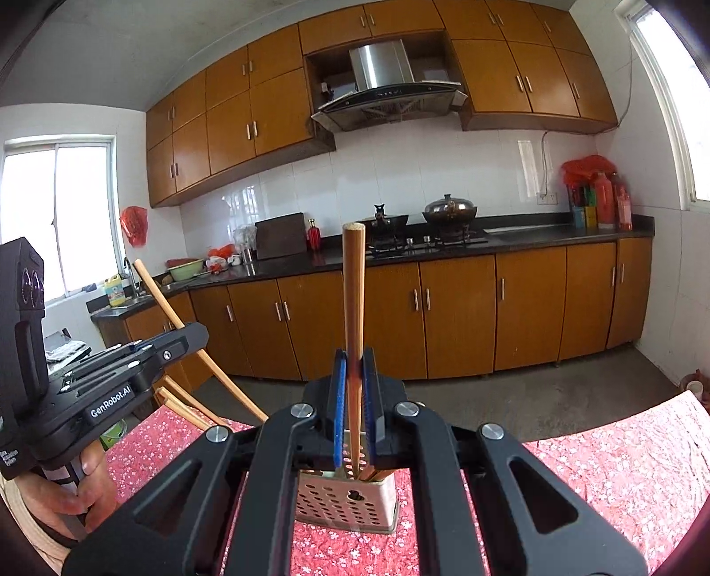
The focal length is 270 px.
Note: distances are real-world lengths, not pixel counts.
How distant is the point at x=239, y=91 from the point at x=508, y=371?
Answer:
2.50 metres
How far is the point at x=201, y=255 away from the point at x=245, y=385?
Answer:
1.29 metres
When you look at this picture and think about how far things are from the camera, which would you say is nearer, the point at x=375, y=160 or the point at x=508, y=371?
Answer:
the point at x=508, y=371
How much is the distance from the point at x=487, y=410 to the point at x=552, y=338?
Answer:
0.55 metres
